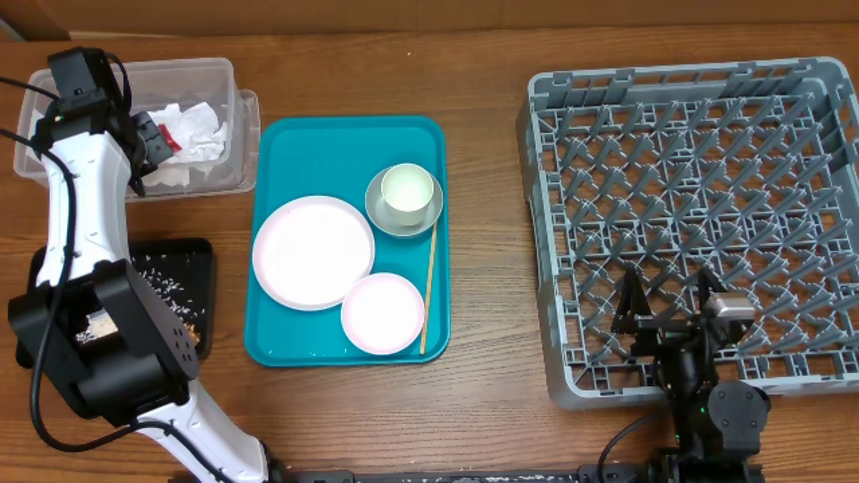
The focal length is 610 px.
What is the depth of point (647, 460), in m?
0.711
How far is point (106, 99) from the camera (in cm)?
61.1
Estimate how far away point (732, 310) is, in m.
0.702
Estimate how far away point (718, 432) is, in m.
0.590
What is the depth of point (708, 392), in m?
0.599
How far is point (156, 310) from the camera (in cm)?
48.8
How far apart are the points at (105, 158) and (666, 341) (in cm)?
60.0
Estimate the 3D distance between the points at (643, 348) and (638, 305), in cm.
5.0
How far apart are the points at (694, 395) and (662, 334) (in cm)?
7.2
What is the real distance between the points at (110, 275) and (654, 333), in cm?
54.2
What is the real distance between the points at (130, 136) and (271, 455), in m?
0.390
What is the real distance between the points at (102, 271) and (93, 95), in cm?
27.4
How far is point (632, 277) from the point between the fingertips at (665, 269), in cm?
5.4
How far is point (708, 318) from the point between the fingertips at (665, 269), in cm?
7.9
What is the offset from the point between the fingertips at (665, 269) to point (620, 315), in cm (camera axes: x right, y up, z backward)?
-5.8, -5.6, 1.3
